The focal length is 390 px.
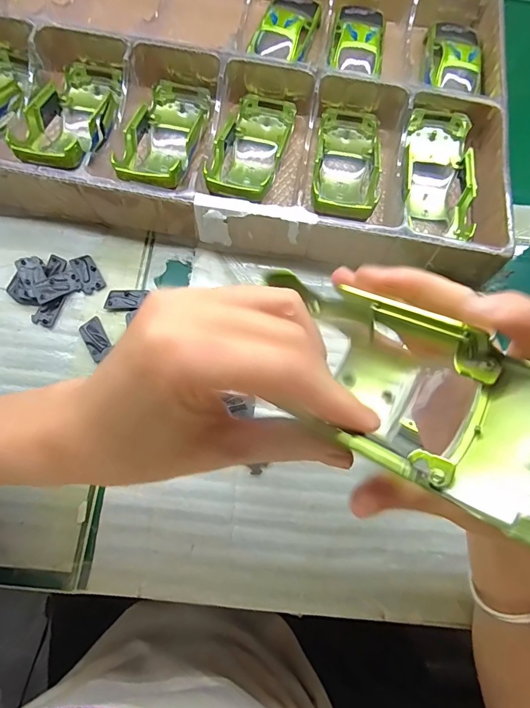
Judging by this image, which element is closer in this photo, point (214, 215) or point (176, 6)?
point (214, 215)

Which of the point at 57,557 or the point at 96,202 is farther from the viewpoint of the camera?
the point at 96,202

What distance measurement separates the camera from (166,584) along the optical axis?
264 millimetres

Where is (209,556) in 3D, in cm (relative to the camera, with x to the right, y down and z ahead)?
(-3.7, 13.4, 26.6)

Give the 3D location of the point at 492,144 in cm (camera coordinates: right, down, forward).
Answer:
(19.3, -17.8, 32.5)

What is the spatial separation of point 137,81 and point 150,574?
393mm

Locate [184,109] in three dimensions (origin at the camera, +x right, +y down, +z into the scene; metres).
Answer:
(-0.075, -0.227, 0.353)

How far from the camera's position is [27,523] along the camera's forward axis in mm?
263

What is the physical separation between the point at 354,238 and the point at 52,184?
22.8cm

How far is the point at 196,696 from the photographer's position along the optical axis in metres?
0.258

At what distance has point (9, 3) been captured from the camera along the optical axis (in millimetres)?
389

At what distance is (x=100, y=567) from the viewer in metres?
0.264

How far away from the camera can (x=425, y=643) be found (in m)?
0.436

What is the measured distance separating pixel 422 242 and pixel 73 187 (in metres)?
0.260

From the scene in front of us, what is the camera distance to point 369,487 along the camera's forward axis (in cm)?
14.7

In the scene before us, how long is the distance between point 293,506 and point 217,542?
0.056 m

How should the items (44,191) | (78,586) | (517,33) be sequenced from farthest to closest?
1. (517,33)
2. (44,191)
3. (78,586)

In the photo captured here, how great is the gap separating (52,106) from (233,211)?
0.203 metres

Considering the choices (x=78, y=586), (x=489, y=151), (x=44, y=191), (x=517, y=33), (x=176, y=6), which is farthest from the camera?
(x=517, y=33)

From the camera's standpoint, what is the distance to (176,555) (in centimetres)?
26.6

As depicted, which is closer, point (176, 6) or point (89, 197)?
point (89, 197)

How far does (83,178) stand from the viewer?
0.918 feet
